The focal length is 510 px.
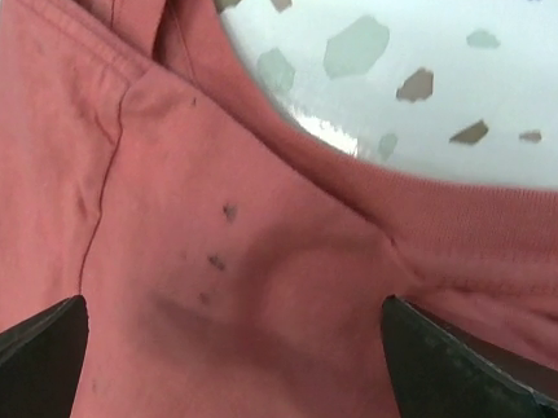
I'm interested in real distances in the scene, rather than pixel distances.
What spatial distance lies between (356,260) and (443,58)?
6.2cm

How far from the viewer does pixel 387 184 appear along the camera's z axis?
5.87 inches

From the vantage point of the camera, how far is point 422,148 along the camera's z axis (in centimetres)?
15.3

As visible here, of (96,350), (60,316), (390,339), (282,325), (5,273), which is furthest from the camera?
(5,273)

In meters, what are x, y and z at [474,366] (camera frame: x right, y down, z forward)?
(0.035, 0.028, 0.092)

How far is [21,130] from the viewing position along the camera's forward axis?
0.640ft

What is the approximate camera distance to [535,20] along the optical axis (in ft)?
0.466

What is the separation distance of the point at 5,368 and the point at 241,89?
11.1 centimetres

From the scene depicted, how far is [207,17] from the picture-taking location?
6.81 inches

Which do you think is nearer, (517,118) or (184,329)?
(517,118)

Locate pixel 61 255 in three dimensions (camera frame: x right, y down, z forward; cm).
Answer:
(-8.8, 1.9, 19.9)

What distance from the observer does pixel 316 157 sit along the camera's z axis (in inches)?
6.22

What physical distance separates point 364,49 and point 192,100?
5.5 centimetres

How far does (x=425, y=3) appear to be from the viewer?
0.497 feet

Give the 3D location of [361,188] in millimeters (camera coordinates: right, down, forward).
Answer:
(24, -6, 153)

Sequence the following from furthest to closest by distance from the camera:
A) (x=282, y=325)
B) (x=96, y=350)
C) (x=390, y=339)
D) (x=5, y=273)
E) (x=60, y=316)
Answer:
(x=5, y=273), (x=96, y=350), (x=282, y=325), (x=390, y=339), (x=60, y=316)

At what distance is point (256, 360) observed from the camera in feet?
0.546

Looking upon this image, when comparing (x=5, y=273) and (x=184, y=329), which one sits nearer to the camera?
(x=184, y=329)

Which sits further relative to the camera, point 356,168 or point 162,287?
point 162,287

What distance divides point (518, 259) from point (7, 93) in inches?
7.42

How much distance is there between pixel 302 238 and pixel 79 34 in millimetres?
103

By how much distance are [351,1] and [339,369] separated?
0.112m

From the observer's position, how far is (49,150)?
0.190m
